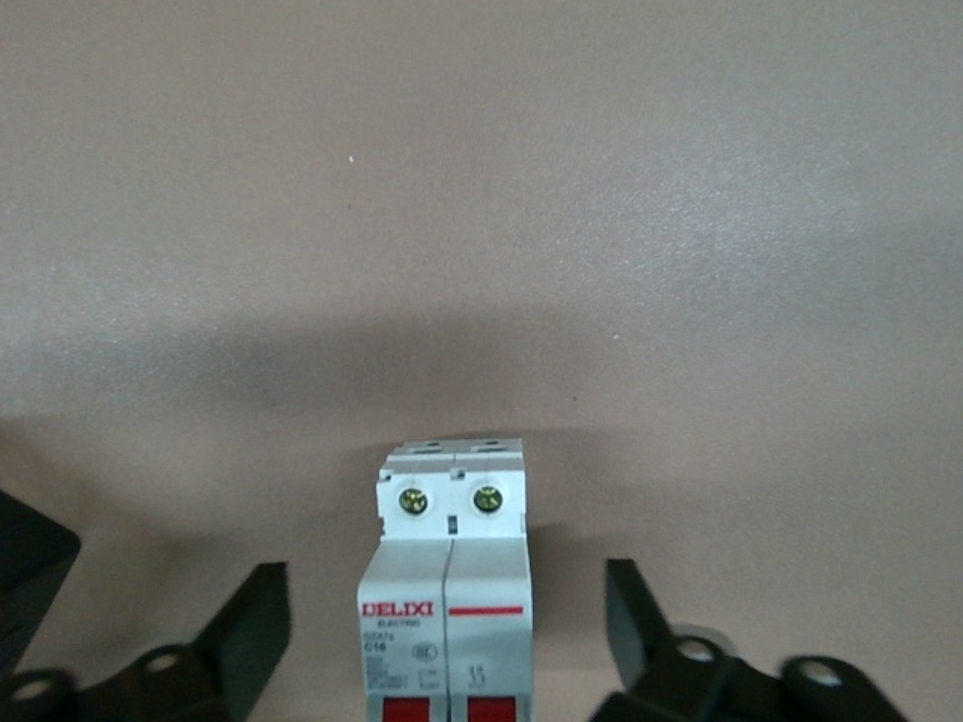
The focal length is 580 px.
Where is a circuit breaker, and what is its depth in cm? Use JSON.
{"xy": [449, 602], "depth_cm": 12.6}
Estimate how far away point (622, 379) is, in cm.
18.3
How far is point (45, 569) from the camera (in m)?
0.187
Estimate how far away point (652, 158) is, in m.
0.176
